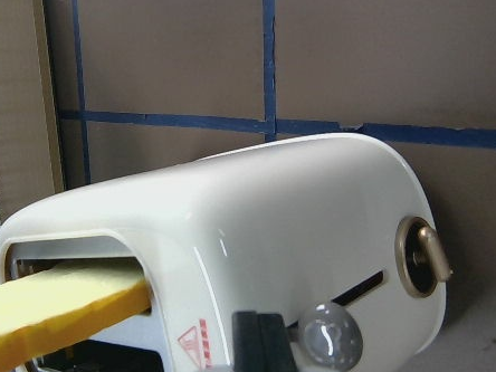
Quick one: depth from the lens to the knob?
0.175 m
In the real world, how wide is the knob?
0.023 m
